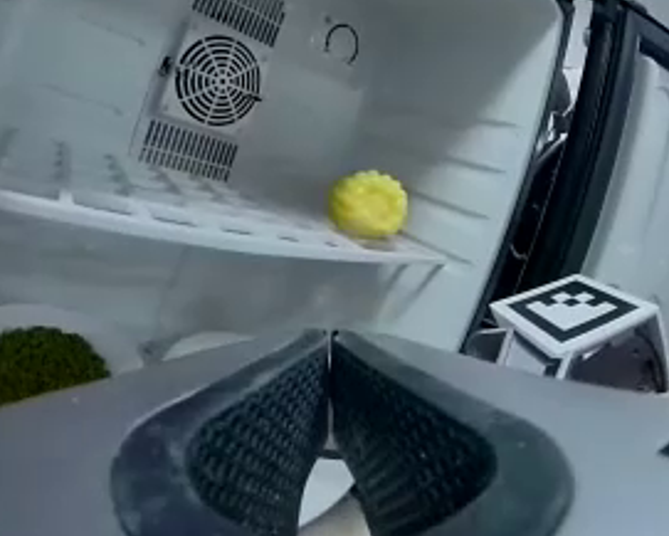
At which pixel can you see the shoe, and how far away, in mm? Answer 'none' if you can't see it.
none

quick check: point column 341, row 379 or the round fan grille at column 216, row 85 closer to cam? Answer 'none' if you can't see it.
point column 341, row 379

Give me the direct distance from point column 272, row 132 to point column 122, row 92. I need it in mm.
149

